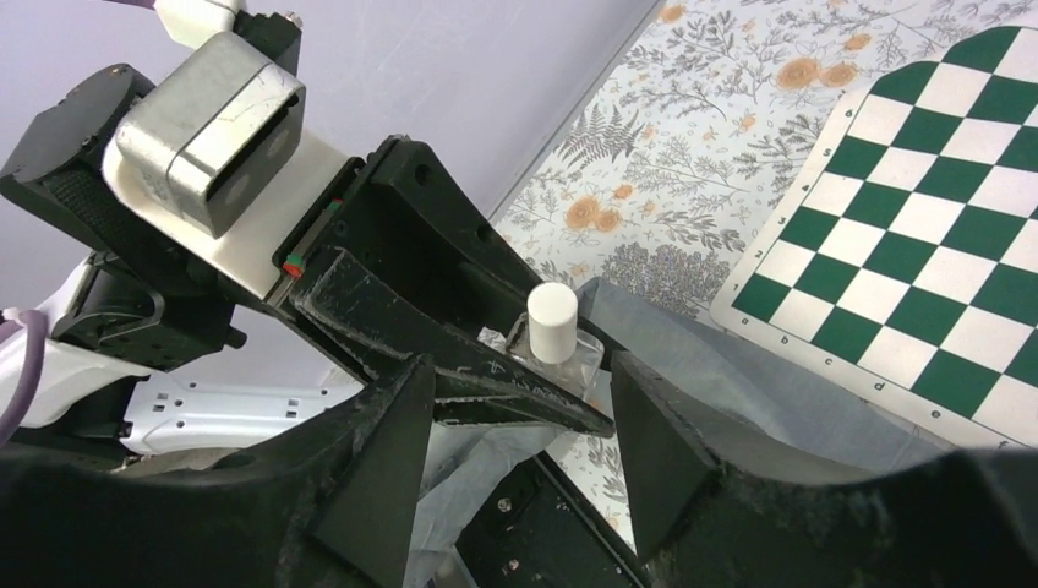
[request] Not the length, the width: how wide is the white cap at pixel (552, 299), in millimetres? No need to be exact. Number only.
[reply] 14
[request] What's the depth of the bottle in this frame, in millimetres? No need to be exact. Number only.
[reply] 174
